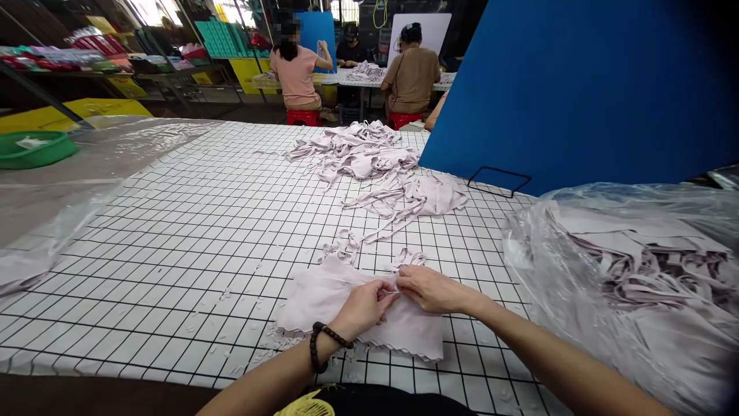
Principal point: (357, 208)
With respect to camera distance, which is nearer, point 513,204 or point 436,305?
point 436,305

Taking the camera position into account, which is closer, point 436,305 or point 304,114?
point 436,305

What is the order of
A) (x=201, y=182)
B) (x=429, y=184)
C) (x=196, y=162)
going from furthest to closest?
(x=196, y=162) > (x=201, y=182) > (x=429, y=184)

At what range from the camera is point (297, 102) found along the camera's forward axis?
1.776 m

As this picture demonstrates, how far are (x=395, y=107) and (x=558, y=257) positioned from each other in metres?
2.045

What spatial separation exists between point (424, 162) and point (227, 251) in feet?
2.428

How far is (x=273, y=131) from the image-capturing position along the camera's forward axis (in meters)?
0.942

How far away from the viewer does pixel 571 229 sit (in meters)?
0.384

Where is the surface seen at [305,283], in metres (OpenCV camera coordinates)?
(-0.110, 0.209, 0.383)

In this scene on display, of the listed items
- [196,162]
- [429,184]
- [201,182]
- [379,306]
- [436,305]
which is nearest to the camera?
[436,305]

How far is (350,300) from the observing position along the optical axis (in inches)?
12.48

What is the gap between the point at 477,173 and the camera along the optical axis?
0.656 m

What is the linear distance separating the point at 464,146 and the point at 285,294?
71.7cm

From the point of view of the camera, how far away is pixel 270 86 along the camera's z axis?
1949 mm

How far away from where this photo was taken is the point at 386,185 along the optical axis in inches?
24.30

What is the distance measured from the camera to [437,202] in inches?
21.56

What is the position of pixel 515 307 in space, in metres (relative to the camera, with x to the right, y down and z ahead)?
(0.320, 0.264, 0.367)

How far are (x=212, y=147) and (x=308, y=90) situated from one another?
144.5 cm

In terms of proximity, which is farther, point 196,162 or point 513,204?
point 196,162

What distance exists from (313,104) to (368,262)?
218.8 centimetres

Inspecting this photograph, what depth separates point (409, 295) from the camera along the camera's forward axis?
0.334 meters

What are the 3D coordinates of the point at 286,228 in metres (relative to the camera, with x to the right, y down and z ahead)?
(-0.198, 0.071, 0.502)

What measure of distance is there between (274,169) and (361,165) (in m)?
0.349
